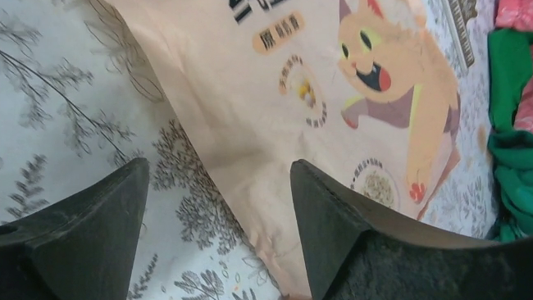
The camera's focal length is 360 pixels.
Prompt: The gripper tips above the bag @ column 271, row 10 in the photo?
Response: no

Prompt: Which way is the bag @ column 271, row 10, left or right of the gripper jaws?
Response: right

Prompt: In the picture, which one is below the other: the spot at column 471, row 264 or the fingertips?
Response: the spot at column 471, row 264

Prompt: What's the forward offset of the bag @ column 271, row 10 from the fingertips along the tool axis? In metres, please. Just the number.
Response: 0.076

